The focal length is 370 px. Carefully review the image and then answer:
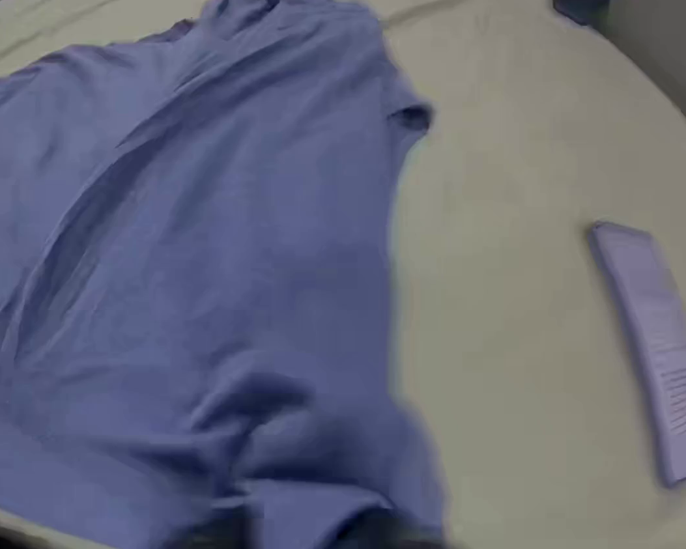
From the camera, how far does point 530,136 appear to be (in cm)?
24.8

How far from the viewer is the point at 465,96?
0.261 metres

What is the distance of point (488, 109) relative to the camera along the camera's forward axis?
0.853 ft

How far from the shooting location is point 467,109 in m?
0.253

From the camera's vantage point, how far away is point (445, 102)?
25.3 cm

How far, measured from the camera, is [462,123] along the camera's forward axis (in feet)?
0.798

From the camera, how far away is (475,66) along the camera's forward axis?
29.2cm

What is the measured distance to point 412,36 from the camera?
0.302 meters

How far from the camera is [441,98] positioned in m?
0.255
